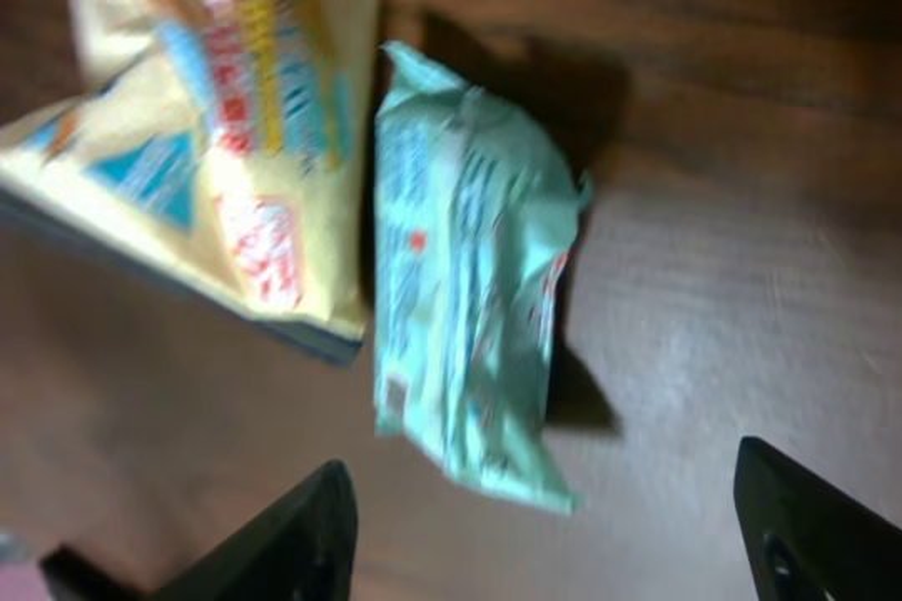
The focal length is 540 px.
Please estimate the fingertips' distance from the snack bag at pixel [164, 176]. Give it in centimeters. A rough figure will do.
roughly 15 centimeters

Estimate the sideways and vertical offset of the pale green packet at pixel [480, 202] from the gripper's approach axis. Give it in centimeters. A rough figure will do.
left 1 centimeter, up 4 centimeters

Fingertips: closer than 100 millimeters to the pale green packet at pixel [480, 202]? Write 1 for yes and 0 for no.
1

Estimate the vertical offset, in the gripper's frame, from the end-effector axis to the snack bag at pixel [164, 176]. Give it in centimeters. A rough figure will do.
up 4 centimeters

